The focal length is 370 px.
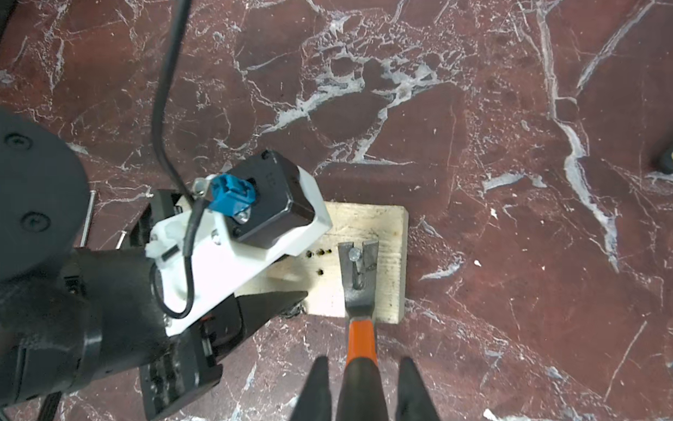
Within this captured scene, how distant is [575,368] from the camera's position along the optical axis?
26.8 cm

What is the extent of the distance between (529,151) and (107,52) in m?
0.48

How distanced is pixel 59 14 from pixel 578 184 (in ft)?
2.06

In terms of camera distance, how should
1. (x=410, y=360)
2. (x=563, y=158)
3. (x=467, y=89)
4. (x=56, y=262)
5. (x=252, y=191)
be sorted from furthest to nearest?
1. (x=467, y=89)
2. (x=563, y=158)
3. (x=252, y=191)
4. (x=56, y=262)
5. (x=410, y=360)

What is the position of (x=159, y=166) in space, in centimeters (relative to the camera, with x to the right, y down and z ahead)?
(-18.5, -4.6, 39.7)

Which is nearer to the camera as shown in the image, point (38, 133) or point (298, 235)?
point (38, 133)

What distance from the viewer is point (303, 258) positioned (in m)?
0.30

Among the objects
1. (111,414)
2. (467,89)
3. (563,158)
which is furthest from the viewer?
(111,414)

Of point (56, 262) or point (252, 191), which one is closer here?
point (56, 262)

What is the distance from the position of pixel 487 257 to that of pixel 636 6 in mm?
244

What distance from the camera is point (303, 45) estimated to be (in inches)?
14.60

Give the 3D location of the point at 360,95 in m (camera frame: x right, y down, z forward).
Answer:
(0.024, -0.105, 0.345)

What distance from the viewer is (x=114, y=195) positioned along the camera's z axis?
16.01 inches

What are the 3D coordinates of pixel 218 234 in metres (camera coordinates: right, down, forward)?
(-0.050, 0.009, 0.165)

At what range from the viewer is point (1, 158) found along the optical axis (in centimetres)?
11.4

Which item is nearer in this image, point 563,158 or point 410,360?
point 410,360

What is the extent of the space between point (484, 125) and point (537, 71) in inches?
2.57

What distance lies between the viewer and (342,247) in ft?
0.89

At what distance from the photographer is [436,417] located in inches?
2.76

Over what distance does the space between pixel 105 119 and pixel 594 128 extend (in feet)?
1.63

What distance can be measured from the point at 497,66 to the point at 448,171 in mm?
102

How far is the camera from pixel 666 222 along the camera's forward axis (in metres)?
0.26

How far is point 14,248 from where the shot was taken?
4.16 inches
